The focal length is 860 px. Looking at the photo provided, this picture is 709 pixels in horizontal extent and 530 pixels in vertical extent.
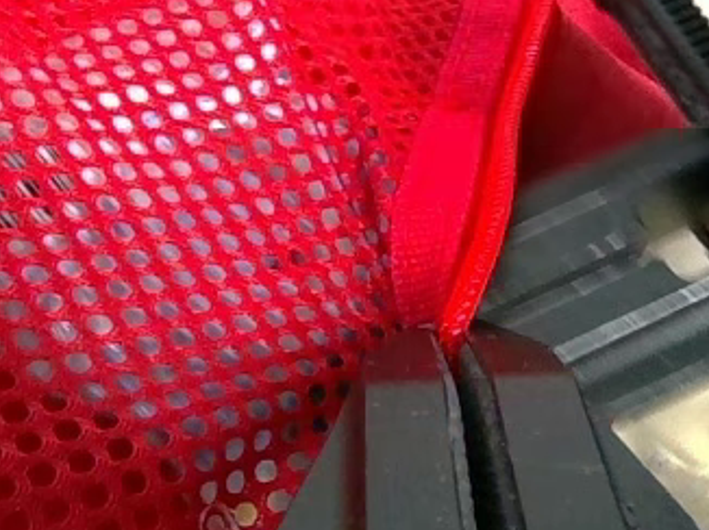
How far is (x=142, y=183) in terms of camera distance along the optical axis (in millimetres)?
108

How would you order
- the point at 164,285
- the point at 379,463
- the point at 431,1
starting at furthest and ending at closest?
the point at 431,1, the point at 164,285, the point at 379,463

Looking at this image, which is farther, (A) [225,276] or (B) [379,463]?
(A) [225,276]

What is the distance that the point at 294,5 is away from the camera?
12.9 cm

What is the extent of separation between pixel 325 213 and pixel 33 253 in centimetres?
3.6

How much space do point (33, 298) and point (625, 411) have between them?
0.073m

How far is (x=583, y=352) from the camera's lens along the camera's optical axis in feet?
0.342

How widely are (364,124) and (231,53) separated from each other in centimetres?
2.1

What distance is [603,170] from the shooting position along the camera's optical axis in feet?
0.374

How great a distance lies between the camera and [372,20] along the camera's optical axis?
13.1 cm

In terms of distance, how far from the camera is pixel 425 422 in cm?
7.0

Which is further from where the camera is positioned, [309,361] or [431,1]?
[431,1]

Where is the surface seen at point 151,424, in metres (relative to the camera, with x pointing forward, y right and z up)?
(0.095, -0.023, -0.018)

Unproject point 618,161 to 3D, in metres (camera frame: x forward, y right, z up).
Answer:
(0.115, 0.036, 0.014)

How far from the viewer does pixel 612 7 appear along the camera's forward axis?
0.134 metres

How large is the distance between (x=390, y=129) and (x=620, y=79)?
3.9cm

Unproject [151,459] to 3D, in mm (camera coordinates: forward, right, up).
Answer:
(93, -22, -21)

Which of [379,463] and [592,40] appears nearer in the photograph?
[379,463]

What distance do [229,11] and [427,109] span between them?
0.106 feet

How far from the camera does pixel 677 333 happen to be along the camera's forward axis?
10.8cm

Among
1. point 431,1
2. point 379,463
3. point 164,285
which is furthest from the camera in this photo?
point 431,1

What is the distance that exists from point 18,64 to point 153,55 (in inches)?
0.69

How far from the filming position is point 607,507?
63 mm
